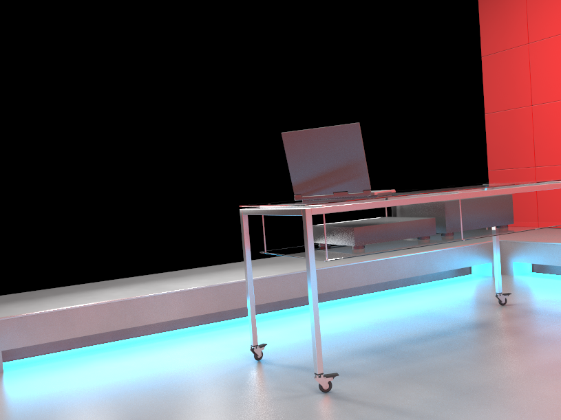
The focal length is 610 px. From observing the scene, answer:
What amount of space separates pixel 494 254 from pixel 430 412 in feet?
5.42

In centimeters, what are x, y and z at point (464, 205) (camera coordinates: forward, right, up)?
(275, 83, 2)

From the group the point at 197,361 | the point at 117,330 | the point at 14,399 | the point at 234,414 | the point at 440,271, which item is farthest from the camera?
the point at 440,271

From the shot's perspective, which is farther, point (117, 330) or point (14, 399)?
point (117, 330)

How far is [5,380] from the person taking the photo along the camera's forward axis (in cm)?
267

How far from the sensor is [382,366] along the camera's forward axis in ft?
8.09

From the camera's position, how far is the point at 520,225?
299 centimetres

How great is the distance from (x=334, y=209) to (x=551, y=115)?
11.0ft

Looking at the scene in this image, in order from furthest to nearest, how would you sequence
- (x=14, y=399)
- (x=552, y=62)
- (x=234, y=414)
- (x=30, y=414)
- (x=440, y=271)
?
(x=552, y=62) → (x=440, y=271) → (x=14, y=399) → (x=30, y=414) → (x=234, y=414)

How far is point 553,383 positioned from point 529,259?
2.20 metres

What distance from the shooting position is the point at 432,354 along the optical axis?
8.48 ft

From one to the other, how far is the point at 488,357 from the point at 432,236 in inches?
23.1

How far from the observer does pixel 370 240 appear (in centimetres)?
250

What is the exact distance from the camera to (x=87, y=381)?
2568 millimetres

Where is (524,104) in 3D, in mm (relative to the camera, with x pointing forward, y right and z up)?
(5062, 2011, 872)

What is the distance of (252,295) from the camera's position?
8.69ft

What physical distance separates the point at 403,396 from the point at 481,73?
13.2 ft

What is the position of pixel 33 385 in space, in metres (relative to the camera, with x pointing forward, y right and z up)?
(2.57, -1.05, -0.74)

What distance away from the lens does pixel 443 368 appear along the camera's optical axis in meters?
2.38

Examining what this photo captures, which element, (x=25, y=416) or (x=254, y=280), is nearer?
(x=25, y=416)

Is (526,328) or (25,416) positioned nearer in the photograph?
(25,416)

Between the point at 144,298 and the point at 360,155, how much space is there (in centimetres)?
145

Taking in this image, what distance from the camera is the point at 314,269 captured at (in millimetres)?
2185
